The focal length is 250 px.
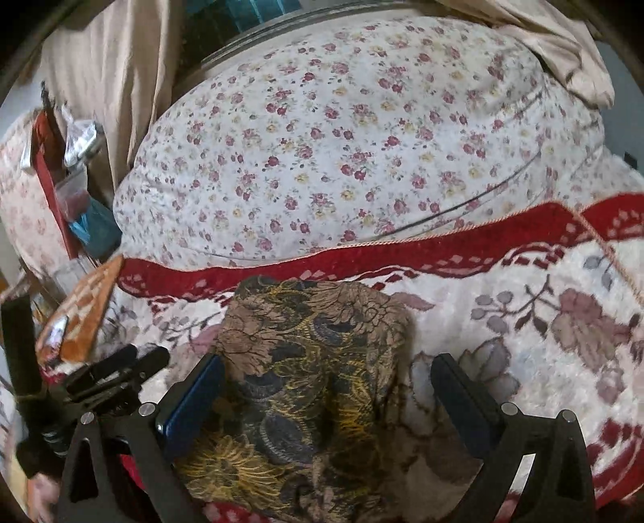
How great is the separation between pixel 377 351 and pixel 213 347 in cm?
18.1

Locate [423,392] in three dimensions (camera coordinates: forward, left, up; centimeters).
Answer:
(21.4, -9.8, -10.5)

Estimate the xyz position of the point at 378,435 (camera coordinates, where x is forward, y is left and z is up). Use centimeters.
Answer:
(14.8, -3.9, -10.5)

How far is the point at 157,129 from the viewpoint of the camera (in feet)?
1.761

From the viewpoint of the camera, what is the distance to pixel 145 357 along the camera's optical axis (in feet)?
0.523

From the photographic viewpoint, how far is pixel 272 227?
1.724 feet

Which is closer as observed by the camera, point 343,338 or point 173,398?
point 173,398

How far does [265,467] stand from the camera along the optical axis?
0.159m

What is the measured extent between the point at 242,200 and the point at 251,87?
297 millimetres

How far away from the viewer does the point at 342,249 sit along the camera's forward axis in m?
0.492

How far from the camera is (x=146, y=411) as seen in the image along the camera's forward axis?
6.1 cm

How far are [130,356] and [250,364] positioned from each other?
0.134 m

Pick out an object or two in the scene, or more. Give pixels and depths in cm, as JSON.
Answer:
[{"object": "garment", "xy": [314, 382], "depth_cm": 20.9}]

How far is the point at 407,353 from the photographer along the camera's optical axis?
245 millimetres

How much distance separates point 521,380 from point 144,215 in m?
0.988

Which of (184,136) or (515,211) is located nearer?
(515,211)

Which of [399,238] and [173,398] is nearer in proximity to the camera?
[173,398]

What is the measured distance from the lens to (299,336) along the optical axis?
0.845 ft
